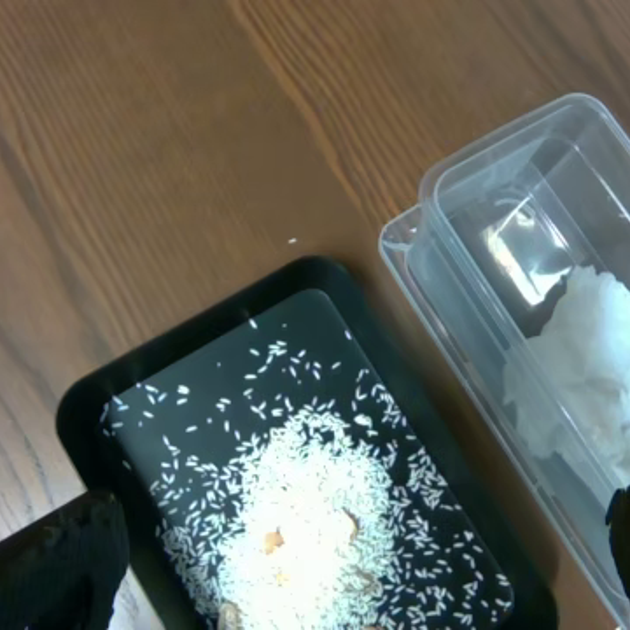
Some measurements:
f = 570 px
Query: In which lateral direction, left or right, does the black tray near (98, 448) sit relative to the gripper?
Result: left
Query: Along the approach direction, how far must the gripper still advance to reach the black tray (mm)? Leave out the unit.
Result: 202
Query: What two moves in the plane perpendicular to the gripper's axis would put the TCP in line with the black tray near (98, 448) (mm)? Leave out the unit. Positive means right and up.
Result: (-161, -152)
